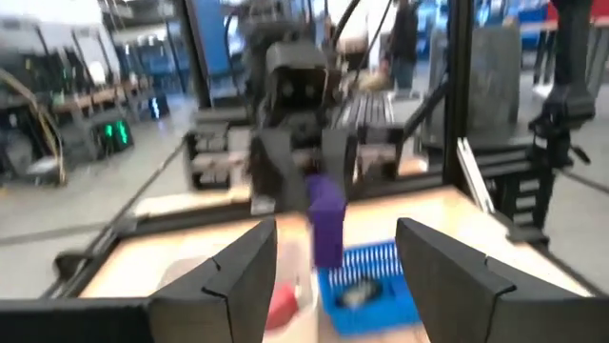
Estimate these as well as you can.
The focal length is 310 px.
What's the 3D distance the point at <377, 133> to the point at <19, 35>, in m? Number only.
5.40
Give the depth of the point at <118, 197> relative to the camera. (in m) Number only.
2.95
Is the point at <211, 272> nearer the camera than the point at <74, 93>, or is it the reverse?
point at <211, 272>
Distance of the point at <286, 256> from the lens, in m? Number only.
0.43
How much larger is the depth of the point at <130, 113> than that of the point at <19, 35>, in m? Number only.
1.07
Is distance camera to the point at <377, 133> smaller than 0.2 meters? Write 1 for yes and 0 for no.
0
